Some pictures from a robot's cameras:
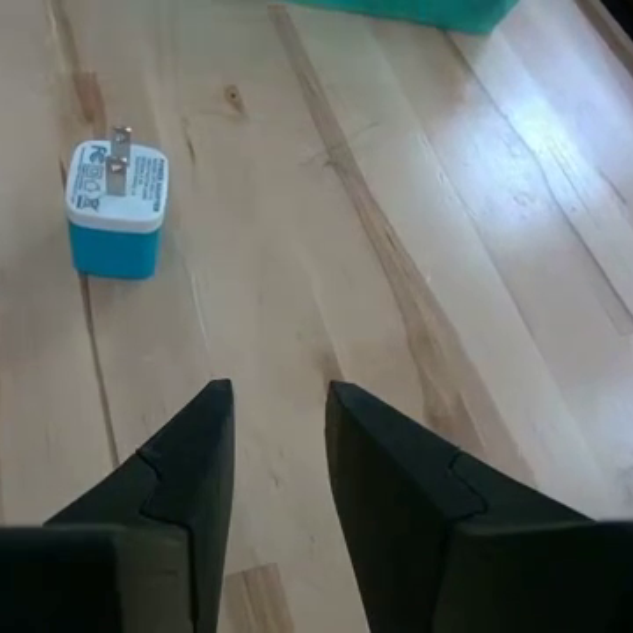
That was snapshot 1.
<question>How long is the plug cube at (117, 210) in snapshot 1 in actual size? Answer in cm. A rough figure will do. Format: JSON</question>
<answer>{"value_cm": 5}</answer>
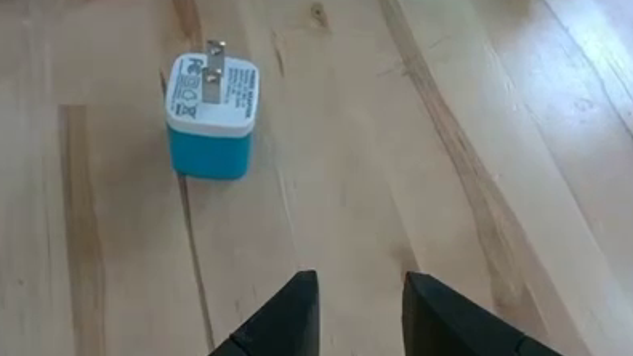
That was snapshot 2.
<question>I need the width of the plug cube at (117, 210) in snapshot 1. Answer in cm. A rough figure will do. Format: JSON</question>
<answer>{"value_cm": 3}</answer>
